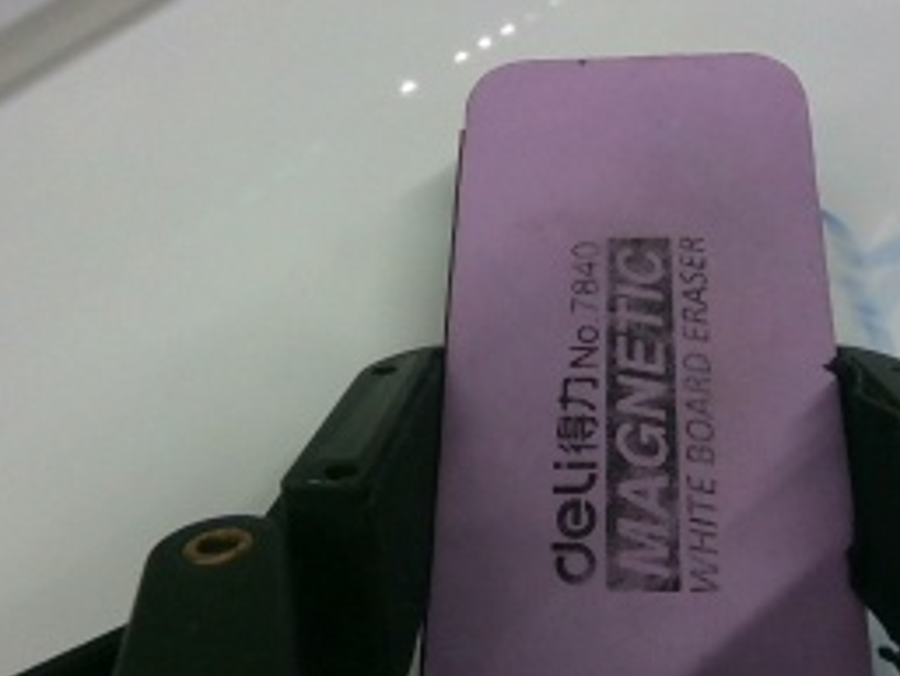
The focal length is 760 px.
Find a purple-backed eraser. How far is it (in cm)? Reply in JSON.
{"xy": [649, 670], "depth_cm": 7.7}
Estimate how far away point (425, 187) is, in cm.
14.2
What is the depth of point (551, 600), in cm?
8.0
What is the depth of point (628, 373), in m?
0.088
